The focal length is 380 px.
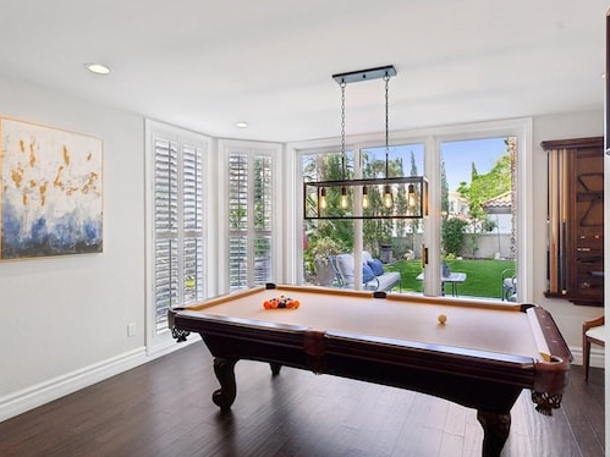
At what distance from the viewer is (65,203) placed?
3.25 metres

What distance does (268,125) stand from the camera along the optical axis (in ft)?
14.0

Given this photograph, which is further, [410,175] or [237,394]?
[410,175]

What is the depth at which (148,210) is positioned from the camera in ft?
13.2

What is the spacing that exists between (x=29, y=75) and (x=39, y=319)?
1.88m

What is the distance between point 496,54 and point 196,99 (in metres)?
2.43

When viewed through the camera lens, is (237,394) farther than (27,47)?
Yes

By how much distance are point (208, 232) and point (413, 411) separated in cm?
312

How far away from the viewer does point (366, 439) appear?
97.0 inches

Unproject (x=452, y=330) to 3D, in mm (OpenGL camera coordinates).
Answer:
(888, -611, -2240)

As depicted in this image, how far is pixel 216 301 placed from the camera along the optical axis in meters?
3.05

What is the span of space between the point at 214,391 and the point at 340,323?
143cm

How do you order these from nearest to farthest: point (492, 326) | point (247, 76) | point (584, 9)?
point (584, 9)
point (492, 326)
point (247, 76)

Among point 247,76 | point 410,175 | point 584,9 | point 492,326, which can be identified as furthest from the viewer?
point 410,175

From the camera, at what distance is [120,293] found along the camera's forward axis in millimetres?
3779

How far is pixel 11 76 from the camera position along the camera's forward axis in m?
2.88

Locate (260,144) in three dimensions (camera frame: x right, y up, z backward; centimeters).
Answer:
(-58, 112, -508)

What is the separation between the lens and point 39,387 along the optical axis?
3.08m

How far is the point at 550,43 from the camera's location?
2245 millimetres

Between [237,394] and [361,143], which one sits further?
[361,143]

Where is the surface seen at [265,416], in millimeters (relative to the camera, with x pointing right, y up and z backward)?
(-283, -1374, -2793)

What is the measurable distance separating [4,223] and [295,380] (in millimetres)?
2600

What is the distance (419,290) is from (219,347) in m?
2.60
